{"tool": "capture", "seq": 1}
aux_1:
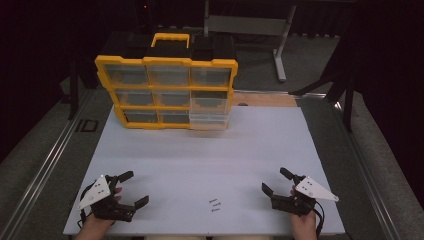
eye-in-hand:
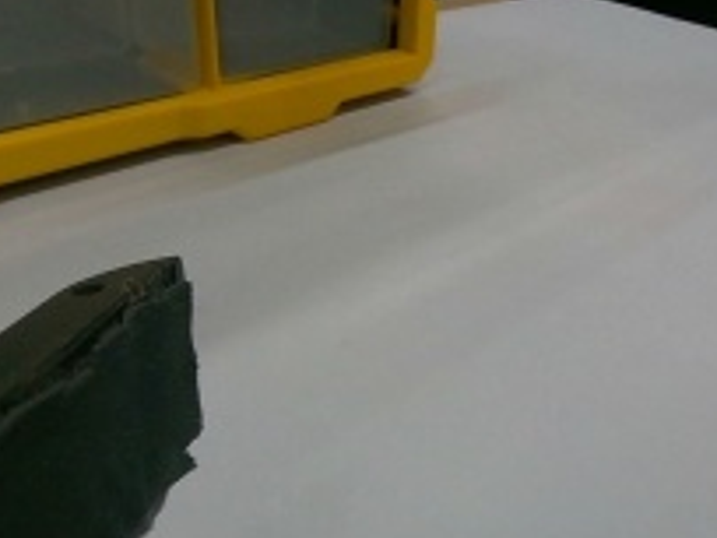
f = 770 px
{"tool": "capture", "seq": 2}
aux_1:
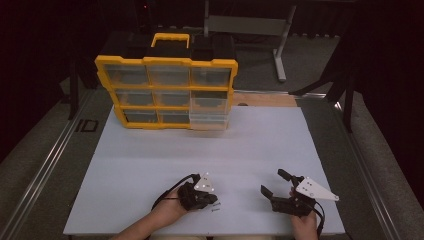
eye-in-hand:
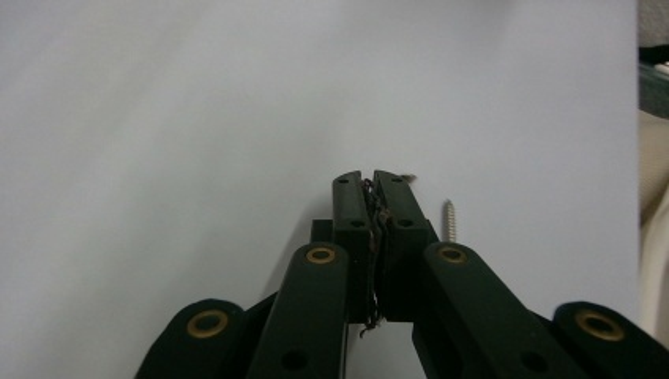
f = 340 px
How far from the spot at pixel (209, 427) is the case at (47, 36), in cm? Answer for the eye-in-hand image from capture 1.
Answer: 18.1 cm.
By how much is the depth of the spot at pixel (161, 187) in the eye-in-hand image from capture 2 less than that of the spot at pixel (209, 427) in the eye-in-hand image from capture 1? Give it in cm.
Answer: 10.4 cm.
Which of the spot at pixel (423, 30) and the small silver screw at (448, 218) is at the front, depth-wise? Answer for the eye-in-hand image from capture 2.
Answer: The small silver screw at (448, 218).
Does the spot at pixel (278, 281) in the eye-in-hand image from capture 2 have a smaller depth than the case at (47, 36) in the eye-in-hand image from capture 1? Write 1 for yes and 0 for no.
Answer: 1
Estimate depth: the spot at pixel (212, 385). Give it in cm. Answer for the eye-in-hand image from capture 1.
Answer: 23.0 cm.
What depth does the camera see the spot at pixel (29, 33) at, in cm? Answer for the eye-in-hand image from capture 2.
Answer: 13.3 cm.
